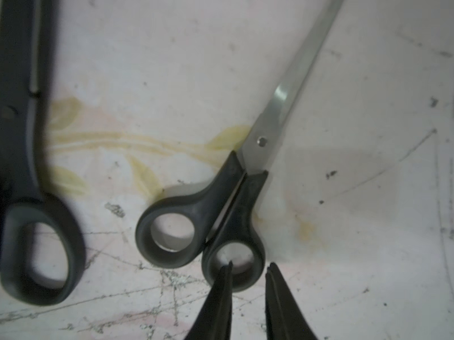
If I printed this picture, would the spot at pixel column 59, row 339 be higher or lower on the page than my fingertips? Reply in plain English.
In the picture, the spot at pixel column 59, row 339 appears lower than the fingertips.

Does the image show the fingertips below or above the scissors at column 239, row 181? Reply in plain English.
In the image, the fingertips are below the scissors at column 239, row 181.

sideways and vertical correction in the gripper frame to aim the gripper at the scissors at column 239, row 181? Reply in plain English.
The alignment correction needed for the scissors at column 239, row 181 in the tool frame is 4 mm left and 46 mm up.

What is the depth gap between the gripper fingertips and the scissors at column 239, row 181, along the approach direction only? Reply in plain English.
Depth-wise, along the approach, the scissors at column 239, row 181 lies in front of the fingers by 9 mm.

